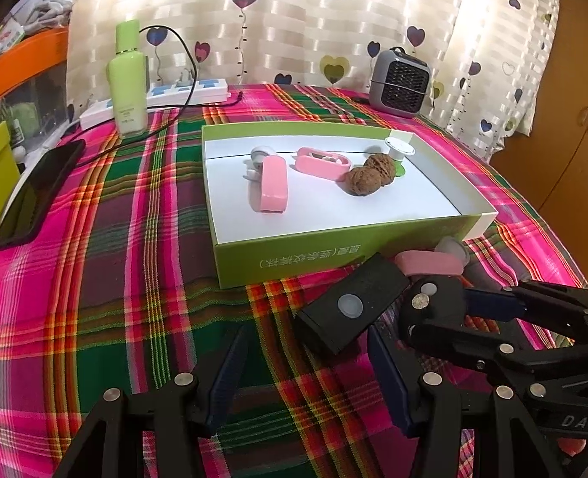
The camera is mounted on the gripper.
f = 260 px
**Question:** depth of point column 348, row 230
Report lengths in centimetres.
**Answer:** 13.3 centimetres.

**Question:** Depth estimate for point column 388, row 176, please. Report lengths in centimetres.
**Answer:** 21.9 centimetres.

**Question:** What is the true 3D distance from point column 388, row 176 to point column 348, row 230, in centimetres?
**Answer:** 11.5 centimetres.

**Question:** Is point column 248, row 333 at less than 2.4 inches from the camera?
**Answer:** No.

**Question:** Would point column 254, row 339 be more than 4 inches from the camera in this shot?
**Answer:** Yes.

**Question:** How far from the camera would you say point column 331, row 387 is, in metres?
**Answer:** 0.108 metres.

